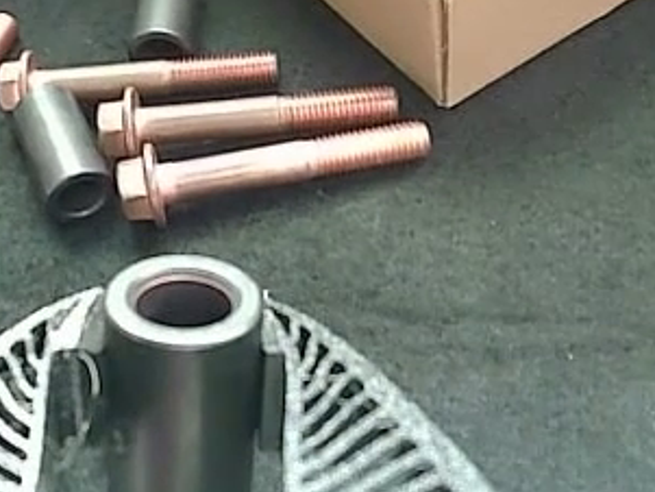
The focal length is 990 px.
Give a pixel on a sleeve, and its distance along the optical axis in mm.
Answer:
(179,460), 123 mm

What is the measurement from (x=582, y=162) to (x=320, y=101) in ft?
0.213

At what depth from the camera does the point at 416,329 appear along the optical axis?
22.7cm

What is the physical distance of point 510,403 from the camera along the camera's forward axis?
0.215 metres

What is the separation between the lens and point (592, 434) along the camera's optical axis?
21.0 centimetres

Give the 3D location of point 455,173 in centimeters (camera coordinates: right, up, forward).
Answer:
(3.1, 1.8, 25.0)

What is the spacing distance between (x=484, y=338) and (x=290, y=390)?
0.376 ft

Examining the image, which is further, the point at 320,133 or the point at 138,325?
the point at 320,133

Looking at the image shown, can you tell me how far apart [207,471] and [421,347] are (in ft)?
0.344

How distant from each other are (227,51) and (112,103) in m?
0.041

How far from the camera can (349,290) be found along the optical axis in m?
0.234

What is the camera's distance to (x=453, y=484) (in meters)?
0.099

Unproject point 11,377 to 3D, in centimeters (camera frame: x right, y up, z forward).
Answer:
(-3.5, -1.5, 11.0)

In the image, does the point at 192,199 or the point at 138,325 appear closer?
the point at 138,325

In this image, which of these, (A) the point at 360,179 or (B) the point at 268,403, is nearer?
(B) the point at 268,403

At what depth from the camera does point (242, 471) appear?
0.130m

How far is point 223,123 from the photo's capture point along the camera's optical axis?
9.89 inches

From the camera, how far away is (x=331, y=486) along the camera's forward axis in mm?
101
